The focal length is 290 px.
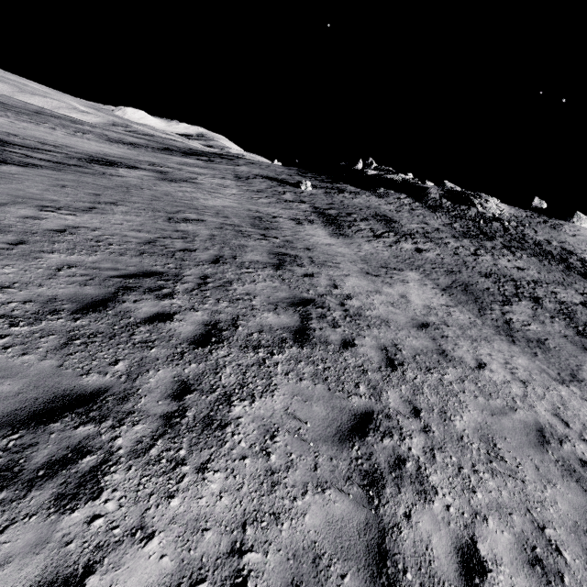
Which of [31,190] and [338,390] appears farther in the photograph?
[31,190]

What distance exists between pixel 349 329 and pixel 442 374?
7.77ft

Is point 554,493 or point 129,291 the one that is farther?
point 129,291

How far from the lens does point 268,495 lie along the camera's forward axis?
132 inches

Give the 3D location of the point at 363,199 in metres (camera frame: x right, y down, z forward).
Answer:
(8.82, -11.82, 36.91)

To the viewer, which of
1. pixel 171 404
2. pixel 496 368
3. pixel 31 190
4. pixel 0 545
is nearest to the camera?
pixel 0 545

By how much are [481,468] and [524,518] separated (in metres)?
0.72

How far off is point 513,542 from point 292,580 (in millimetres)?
2996

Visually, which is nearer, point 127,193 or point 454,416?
point 454,416

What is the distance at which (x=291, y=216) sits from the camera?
20406 millimetres

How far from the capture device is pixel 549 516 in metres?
4.22

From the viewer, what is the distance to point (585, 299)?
1809 cm

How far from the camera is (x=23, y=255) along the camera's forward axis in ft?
20.7

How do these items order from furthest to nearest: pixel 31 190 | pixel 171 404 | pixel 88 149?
pixel 88 149 → pixel 31 190 → pixel 171 404

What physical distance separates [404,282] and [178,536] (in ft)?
41.8

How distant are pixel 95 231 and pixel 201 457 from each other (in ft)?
26.0

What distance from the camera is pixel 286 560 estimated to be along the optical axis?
2.87 meters

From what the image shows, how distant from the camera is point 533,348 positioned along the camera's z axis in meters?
10.8

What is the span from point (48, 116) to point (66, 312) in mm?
49431

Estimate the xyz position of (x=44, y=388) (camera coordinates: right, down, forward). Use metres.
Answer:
(-3.15, 1.20, 3.71)

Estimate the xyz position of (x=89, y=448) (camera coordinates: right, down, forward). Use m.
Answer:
(-2.23, 1.69, 3.21)

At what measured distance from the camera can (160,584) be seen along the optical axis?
96.3 inches

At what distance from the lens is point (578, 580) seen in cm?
353
